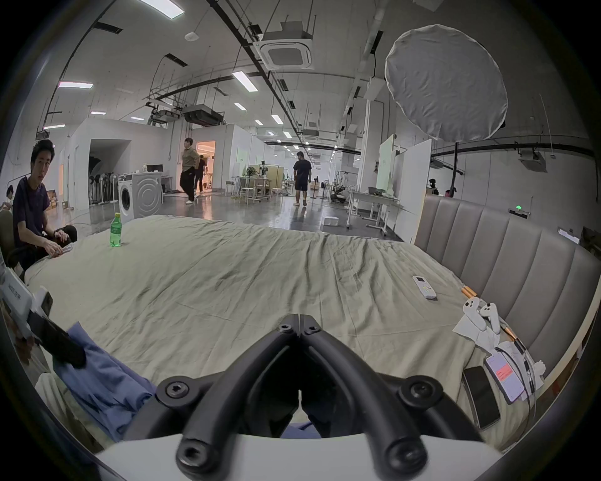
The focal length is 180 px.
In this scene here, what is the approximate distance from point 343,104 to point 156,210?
7.347 meters

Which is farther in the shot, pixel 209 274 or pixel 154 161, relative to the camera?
pixel 154 161

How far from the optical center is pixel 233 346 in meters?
0.275

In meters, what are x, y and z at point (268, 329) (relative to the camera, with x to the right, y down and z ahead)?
(-0.066, 0.182, 0.332)

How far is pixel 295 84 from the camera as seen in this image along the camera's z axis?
5056 millimetres

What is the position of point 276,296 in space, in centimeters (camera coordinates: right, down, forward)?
(-6.2, 14.3, 44.3)

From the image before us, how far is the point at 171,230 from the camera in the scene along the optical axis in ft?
2.659

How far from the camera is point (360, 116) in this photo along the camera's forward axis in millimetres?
5737

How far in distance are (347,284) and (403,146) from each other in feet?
23.471

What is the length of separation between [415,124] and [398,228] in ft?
8.260

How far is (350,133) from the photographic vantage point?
6566 mm

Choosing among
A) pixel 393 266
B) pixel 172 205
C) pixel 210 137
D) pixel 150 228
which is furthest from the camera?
pixel 210 137

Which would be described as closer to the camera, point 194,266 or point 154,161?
point 194,266

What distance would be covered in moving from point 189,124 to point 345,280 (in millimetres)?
8751

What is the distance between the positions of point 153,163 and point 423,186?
28.629ft

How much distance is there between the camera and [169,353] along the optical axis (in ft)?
0.708

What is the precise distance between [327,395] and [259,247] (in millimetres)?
705

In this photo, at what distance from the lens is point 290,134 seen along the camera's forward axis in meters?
7.151

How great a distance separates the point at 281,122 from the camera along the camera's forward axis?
679.7cm

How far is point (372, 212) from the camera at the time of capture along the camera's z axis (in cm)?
467.8

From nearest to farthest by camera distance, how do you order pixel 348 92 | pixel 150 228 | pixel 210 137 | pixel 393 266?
1. pixel 393 266
2. pixel 150 228
3. pixel 348 92
4. pixel 210 137

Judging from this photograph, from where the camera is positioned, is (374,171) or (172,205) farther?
(374,171)

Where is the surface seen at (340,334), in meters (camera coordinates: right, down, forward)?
(0.085, 0.200, 0.337)
